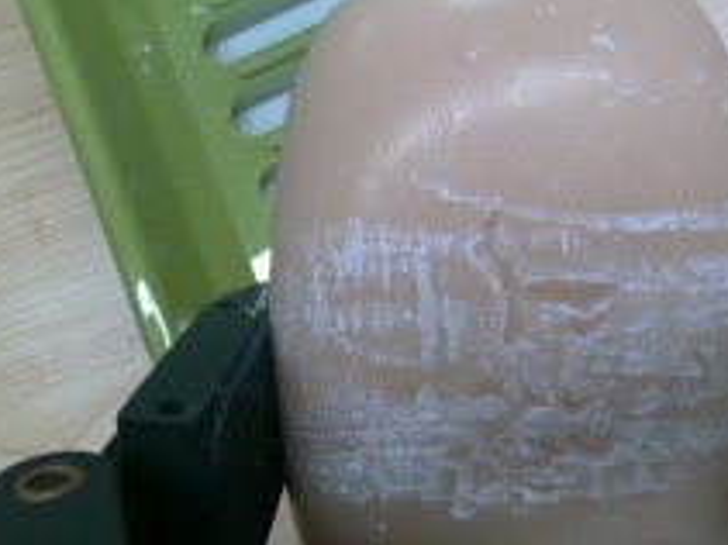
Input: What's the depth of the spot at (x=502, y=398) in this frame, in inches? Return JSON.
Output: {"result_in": 2.6}
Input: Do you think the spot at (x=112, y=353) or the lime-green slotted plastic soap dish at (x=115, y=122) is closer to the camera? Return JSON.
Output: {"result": "lime-green slotted plastic soap dish at (x=115, y=122)"}
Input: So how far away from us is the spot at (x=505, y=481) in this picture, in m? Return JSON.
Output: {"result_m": 0.068}
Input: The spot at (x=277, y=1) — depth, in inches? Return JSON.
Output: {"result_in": 6.9}
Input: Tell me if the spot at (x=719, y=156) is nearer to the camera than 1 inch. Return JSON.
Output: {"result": false}
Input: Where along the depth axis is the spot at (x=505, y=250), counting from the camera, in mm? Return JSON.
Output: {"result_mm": 64}
